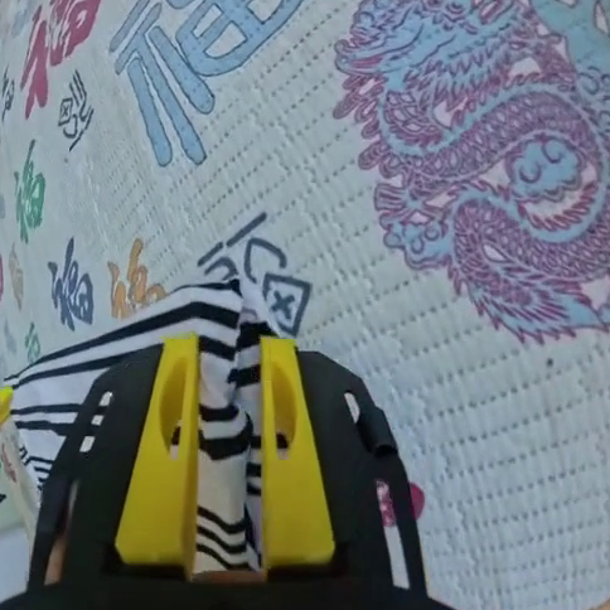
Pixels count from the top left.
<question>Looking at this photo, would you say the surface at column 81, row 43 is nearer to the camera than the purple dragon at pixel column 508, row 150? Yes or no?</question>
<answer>no</answer>
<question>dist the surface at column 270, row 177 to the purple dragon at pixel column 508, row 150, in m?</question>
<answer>0.093</answer>
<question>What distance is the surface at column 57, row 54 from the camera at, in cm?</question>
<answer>23.5</answer>
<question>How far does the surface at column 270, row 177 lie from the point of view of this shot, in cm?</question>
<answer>14.9</answer>
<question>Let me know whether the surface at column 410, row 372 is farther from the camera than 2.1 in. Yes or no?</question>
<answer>yes</answer>
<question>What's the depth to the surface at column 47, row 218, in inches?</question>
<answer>10.2</answer>
